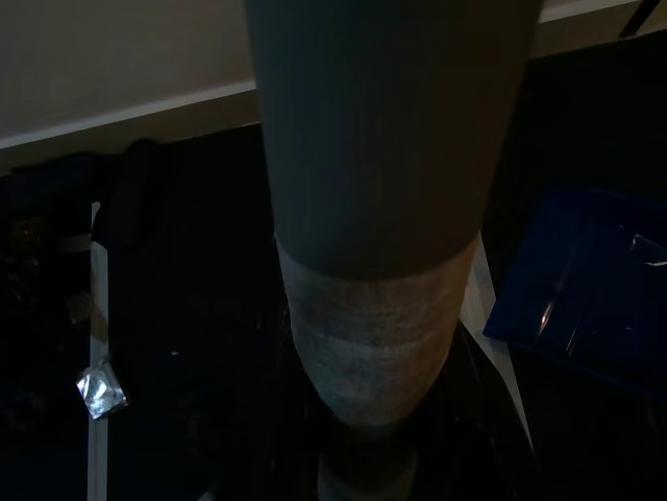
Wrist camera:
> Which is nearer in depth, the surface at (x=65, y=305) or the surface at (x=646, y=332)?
the surface at (x=646, y=332)
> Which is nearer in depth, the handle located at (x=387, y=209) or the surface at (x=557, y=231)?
the handle located at (x=387, y=209)
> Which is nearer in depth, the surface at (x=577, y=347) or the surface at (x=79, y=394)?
the surface at (x=577, y=347)
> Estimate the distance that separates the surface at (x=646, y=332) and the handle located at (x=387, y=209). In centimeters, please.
68.6 cm
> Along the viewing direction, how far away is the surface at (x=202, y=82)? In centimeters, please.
66.2 cm
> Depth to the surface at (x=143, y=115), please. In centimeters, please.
70.1 cm
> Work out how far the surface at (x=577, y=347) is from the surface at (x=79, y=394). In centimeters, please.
79.3 cm
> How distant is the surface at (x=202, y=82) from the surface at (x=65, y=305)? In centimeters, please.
44.8 cm
